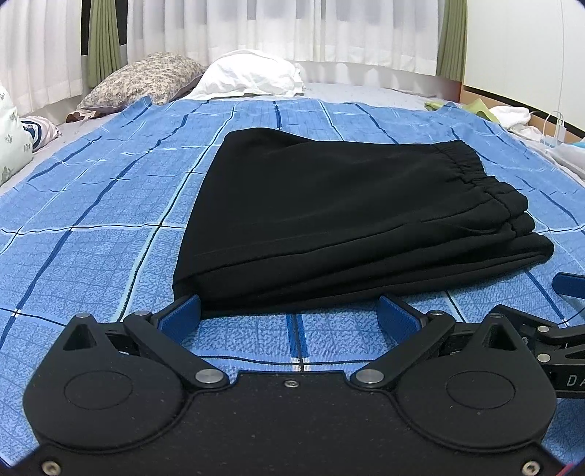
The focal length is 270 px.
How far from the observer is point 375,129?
0.474m

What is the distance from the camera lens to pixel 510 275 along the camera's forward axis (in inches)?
6.41

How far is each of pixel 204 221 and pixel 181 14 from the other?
5.466ft

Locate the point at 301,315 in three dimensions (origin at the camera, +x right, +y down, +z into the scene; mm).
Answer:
(5, 46, 143)

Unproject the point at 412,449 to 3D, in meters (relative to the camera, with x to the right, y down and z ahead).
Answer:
(0.023, 0.041, 0.035)

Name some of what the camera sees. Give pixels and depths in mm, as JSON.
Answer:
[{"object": "blue checked bedspread", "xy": [91, 256], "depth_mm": 171}, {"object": "black pants", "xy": [347, 216], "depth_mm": 189}, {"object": "white pillow", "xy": [252, 79], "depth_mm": 893}, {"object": "floral pillow", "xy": [146, 81], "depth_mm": 836}]

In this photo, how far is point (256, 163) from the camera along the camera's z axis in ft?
0.818

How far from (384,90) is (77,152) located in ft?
4.885

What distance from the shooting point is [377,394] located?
2.05 inches

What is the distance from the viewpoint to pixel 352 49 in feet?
4.278

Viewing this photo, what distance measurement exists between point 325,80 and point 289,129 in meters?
1.262

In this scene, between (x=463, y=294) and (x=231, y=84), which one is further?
(x=231, y=84)

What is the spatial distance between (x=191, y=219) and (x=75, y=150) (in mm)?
455

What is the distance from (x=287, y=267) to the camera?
5.68 inches

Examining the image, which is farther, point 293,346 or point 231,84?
point 231,84

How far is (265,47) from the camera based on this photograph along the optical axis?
128.9cm

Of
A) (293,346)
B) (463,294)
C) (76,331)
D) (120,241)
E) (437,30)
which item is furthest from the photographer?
(437,30)

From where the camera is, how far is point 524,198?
7.80 inches
